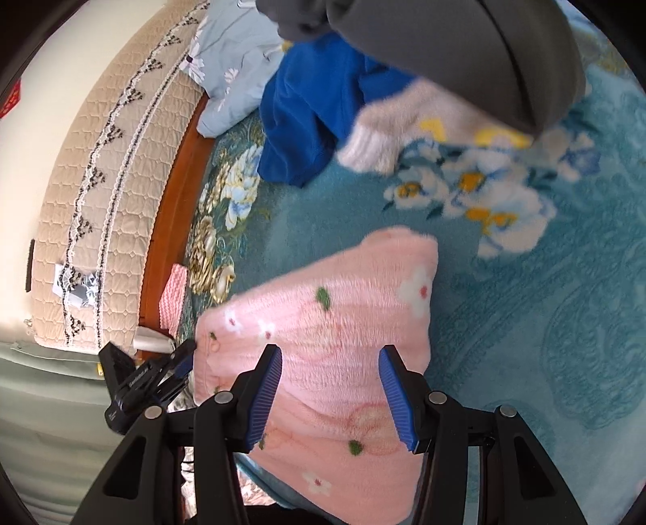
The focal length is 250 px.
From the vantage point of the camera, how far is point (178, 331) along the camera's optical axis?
2.201 ft

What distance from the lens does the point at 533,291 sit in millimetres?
136

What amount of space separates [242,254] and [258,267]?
0.076 meters

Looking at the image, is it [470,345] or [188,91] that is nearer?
[470,345]

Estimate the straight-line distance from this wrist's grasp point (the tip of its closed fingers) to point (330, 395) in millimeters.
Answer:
65

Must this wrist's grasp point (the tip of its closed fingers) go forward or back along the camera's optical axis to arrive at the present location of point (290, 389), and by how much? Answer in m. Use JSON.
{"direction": "forward", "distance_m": 0.069}

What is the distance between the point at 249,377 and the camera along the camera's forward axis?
90 mm

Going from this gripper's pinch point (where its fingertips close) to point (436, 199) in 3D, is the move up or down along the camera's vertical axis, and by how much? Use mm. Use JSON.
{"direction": "up", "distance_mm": 115}

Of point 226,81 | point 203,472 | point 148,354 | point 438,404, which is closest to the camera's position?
point 203,472

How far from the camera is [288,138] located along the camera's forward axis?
1.080 feet

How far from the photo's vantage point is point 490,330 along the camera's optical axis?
0.520ft

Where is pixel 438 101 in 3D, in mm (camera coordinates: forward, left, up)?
(123, -76, 124)

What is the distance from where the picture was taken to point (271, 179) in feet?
1.270

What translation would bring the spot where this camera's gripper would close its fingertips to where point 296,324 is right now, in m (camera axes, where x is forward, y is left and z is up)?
(0.070, 0.025, 0.004)

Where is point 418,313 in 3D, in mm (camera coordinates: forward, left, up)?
(155, -61, -19)

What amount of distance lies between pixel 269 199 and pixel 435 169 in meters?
0.284

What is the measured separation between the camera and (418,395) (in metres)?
0.078

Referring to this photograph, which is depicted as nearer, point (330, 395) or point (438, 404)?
point (438, 404)

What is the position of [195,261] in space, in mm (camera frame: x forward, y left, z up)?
(642, 376, 67)

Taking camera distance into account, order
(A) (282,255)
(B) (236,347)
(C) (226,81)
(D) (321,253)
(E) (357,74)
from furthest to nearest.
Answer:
(C) (226,81) → (A) (282,255) → (D) (321,253) → (B) (236,347) → (E) (357,74)

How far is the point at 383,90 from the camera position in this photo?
0.136m

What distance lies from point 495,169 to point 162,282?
0.910m

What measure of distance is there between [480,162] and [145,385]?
1.424 feet

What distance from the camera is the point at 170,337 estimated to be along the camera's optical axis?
0.724 m

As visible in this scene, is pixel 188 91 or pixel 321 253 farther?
pixel 188 91

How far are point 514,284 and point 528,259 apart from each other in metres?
0.023

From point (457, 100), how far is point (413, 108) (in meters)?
0.039
